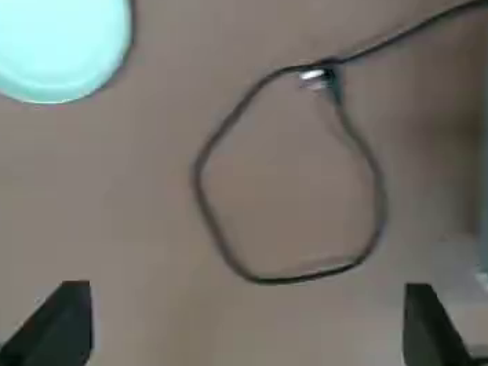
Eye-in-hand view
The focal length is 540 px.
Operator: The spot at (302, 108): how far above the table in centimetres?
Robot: The spot at (302, 108) is 0.0 cm above the table.
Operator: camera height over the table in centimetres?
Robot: The camera is 60.3 cm above the table.
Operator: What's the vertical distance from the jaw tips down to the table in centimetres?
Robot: The tool tip's height over the table is 46.3 cm.
